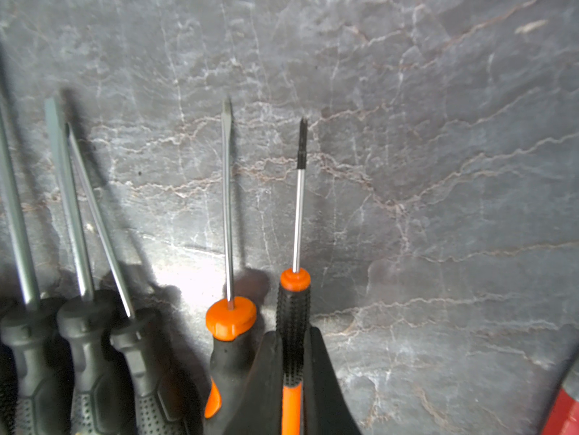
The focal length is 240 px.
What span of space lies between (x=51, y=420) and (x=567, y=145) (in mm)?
222

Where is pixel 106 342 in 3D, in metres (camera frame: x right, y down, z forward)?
(-0.076, 0.049, 0.103)

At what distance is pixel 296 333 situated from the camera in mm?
89

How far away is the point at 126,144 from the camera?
0.311ft

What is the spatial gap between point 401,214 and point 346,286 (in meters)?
0.035

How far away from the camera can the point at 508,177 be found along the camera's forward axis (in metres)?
0.085

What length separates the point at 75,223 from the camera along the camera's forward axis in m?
0.099

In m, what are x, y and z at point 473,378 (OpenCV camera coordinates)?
(0.080, 0.065, 0.107)

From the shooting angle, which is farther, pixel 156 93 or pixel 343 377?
pixel 343 377

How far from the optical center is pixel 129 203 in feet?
0.332

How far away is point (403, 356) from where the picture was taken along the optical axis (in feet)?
0.352

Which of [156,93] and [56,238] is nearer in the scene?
[156,93]

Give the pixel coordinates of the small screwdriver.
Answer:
(294, 301)

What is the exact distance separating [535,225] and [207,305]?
0.132m

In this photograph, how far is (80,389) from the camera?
102 millimetres

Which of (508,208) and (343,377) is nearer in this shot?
(508,208)

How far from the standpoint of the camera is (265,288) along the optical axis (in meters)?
0.105

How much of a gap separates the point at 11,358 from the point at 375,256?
0.172 metres
